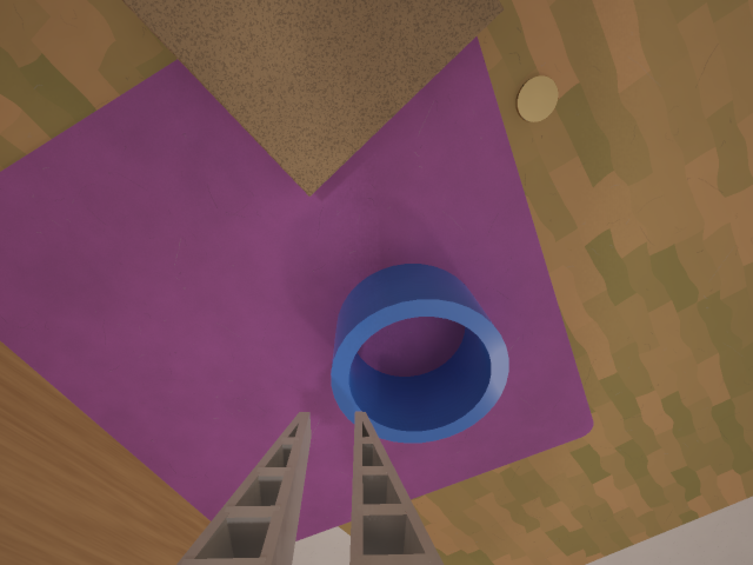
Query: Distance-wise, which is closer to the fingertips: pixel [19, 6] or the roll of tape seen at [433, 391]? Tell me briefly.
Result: Pretty sure it's the roll of tape seen at [433, 391].
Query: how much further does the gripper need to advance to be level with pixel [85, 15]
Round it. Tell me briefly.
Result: About 0.08 metres along the axis.
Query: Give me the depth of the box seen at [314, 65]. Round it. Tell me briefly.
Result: That's 0.14 metres.
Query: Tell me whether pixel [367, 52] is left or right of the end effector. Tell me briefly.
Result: Hmm, right.
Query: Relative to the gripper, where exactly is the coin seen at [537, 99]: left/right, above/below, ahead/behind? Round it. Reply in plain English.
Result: Estimate: 0.10 metres to the right, 0.13 metres up and 0.08 metres forward.
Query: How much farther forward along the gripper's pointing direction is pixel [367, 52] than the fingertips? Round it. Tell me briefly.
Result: Around 0.06 metres to go.
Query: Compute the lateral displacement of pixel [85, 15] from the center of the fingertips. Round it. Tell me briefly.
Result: Just about 0.11 metres to the left.
